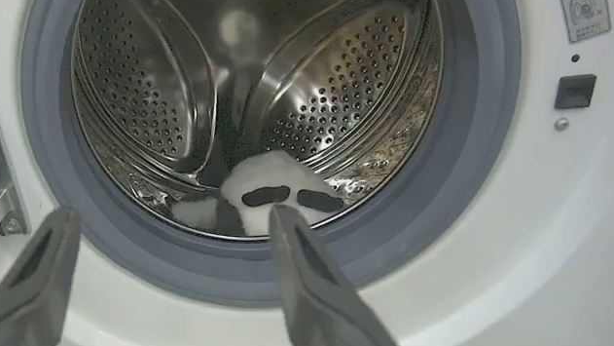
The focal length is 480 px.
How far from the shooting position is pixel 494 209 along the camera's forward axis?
397 millimetres

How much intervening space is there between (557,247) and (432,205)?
0.098m

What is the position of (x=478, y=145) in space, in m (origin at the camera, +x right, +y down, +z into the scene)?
(0.115, -0.018, 0.369)

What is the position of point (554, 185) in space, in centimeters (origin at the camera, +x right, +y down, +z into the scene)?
(17.4, 1.0, 39.4)

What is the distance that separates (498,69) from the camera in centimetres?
34.5

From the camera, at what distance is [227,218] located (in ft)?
1.648

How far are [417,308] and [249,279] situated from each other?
0.143m

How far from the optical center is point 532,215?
0.403m

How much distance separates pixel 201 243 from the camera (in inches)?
18.07

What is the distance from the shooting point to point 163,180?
49.0 cm

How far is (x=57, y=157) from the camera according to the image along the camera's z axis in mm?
325

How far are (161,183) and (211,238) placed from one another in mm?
82

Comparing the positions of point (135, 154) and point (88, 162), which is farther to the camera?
point (135, 154)

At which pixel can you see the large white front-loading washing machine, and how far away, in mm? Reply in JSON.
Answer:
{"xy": [538, 291], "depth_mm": 409}

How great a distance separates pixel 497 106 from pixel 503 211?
0.283 feet

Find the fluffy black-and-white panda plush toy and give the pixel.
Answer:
(271,195)

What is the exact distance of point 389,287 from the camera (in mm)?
417
